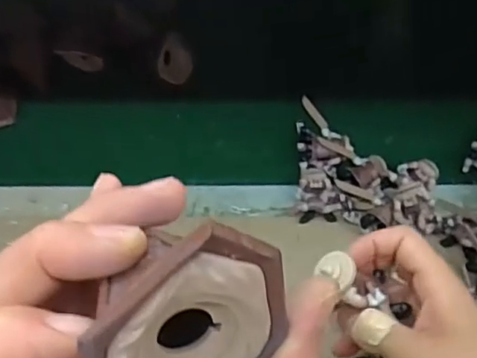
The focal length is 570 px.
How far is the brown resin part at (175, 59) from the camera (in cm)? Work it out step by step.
Opposite edges: (175, 33), (175, 85)
Physical size ~ 5.8 cm
Size in the image = 85 - 33 = 52 px
Depth = focal length * physical size / size in the image = 570 * 5.8 / 52 = 63.6 cm
